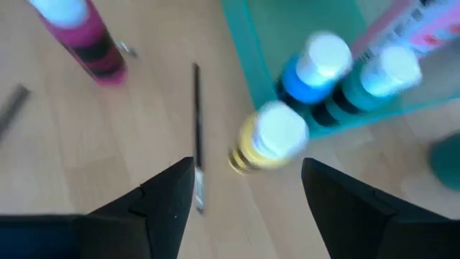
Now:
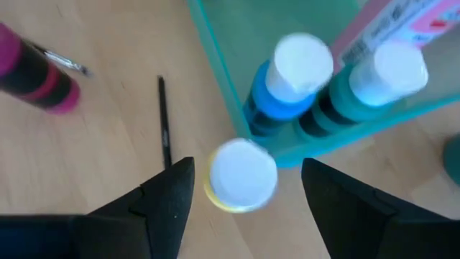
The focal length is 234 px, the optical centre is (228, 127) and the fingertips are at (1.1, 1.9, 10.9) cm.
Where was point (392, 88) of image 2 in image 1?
[393, 81]
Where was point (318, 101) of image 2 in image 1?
[331, 94]
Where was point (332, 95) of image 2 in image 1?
[344, 88]
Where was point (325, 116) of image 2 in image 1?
[337, 105]
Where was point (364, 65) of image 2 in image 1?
[372, 64]
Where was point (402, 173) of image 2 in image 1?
[394, 167]
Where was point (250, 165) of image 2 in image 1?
[288, 123]
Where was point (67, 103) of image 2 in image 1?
[116, 79]
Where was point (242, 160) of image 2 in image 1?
[283, 119]
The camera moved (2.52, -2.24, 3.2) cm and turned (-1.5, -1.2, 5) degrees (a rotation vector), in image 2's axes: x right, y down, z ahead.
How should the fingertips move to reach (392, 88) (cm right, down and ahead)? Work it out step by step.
Match in image 1: (393, 81)
Lens distortion: small
Without the rotation = (393, 81) rotated by (1.5, 1.2, -5) degrees = (396, 59)
Parallax in y = 59 - 88 = -29 px
Pixels from centre = 59 - 127 = -68 px
Depth = (focal length · move down - pixels from centre · move ahead) / parallax = (234 · (-2.24) - (-68) · 3.2) / (-29) = (-524.16 - (-217.6)) / (-29) = -306.56 / (-29) = 10.6 cm
Right of the camera = (x - centre x) · depth / focal length = (392 - 228) · 10.6 / 234 = 7.4 cm
Down from the camera = (y - centre y) · depth / focal length = (88 - 127) · 10.6 / 234 = -1.8 cm
From the fingertips = (right, down, depth) - fingertips = (7.4, -1.8, 10.6) - (1.1, 1.9, 10.9) = (6.3, -3.7, -0.3) cm
If I closed now, would that point be between the fingertips? no
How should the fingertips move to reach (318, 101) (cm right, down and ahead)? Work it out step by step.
Match in image 1: (331, 94)
Lens distortion: small
Without the rotation = (331, 94) rotated by (1.5, 1.2, -5) degrees = (334, 78)
Parallax in y = 78 - 101 = -23 px
Pixels from centre = 78 - 127 = -49 px
Depth = (focal length · move down - pixels from centre · move ahead) / parallax = (234 · (-2.24) - (-49) · 3.2) / (-23) = (-524.16 - (-156.8)) / (-23) = -367.36 / (-23) = 16.0 cm
Right of the camera = (x - centre x) · depth / focal length = (318 - 228) · 16.0 / 234 = 6.2 cm
Down from the camera = (y - centre y) · depth / focal length = (101 - 127) · 16.0 / 234 = -1.8 cm
From the fingertips = (right, down, depth) - fingertips = (6.2, -1.8, 16.0) - (1.1, 1.9, 10.9) = (5.1, -3.7, 5.1) cm
If I closed now, would that point be between the fingertips? no
